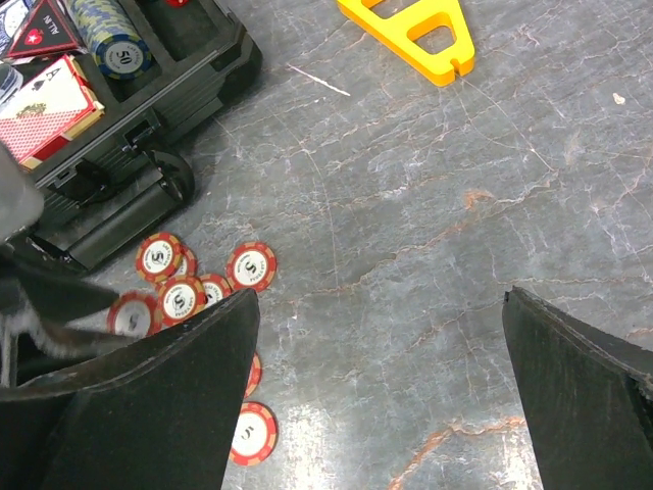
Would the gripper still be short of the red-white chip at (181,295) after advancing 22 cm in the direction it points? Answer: no
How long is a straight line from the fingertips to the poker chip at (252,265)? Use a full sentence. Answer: The distance separating the poker chip at (252,265) from the fingertips is 20.2 cm.
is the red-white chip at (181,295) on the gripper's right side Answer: no
